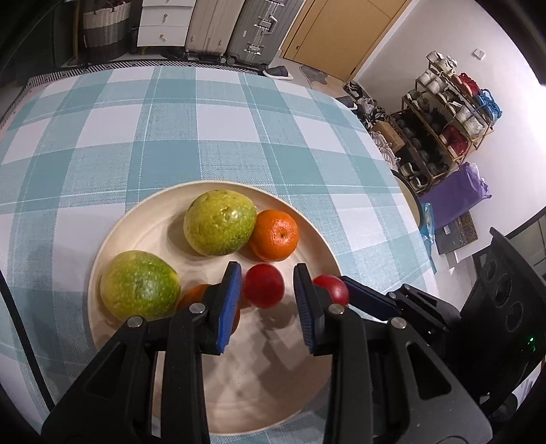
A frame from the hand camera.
Need to know if the spot at 236,168 is further from the camera than the cream plate @ 143,232.
Answer:
yes
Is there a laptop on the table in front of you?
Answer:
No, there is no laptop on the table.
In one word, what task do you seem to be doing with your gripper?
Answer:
Grasping
What's the distance from my viewpoint to the red tomato @ 263,286?
Answer:
131 mm
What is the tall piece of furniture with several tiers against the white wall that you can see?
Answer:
It is a rack holding shoes.
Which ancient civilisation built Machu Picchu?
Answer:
The Inca
